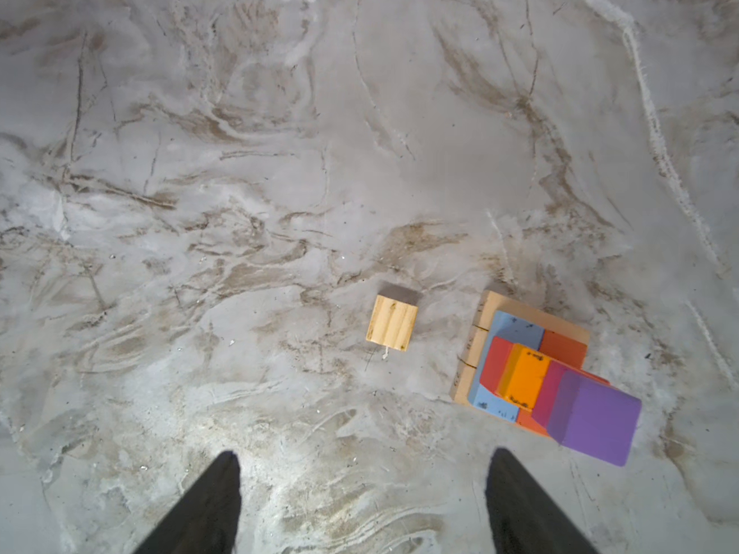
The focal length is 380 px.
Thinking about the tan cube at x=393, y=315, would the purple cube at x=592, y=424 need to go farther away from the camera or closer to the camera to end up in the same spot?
farther

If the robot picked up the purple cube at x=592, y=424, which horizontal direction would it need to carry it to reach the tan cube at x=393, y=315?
left

